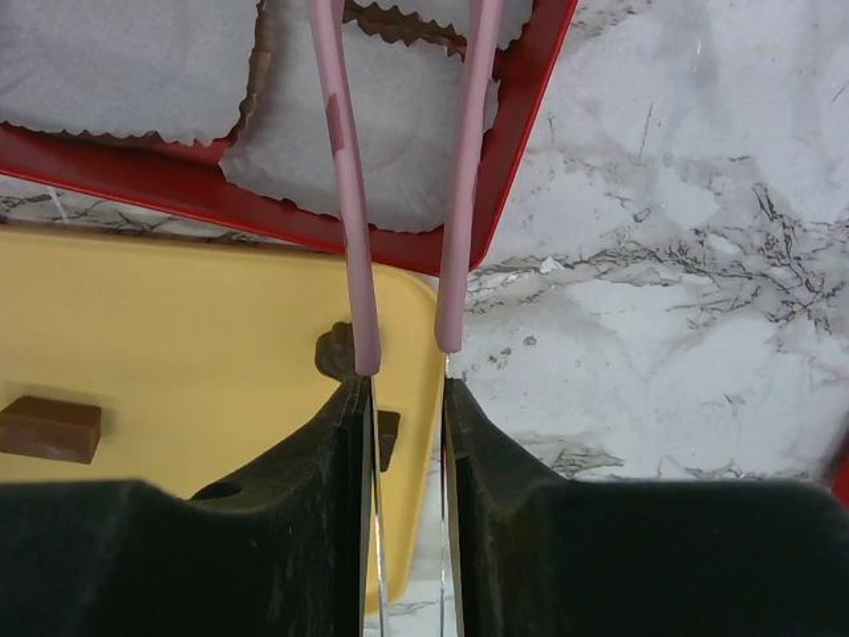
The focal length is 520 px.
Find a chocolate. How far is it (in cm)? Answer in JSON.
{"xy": [40, 427], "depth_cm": 21.3}
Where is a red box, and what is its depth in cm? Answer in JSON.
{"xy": [175, 179], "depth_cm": 16.2}
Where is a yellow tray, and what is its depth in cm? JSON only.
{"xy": [190, 339], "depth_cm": 22.0}
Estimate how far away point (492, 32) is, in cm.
10.9
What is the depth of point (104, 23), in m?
0.16
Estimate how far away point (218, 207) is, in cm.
15.0
